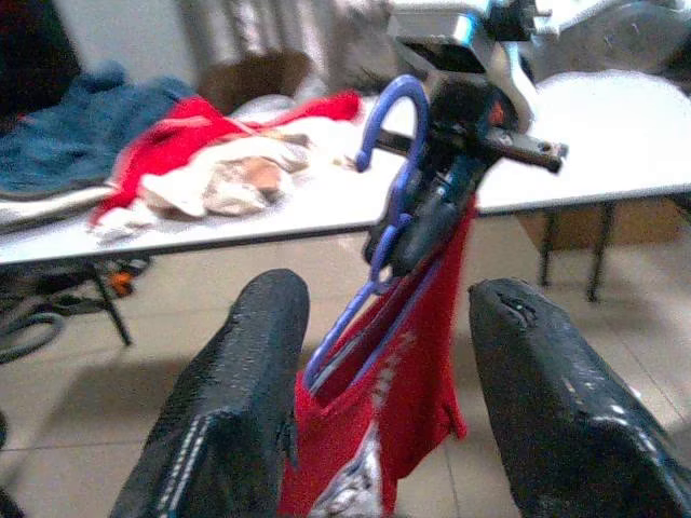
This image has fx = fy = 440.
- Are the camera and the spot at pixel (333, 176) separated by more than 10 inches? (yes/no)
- yes
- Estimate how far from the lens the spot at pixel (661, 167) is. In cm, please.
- around 54.2 centimetres
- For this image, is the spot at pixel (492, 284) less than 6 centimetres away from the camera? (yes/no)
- no
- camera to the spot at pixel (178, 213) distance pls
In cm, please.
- around 63.6 centimetres
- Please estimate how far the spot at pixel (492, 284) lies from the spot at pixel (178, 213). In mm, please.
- around 614 millimetres
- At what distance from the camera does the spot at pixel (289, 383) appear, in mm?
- around 74 millimetres
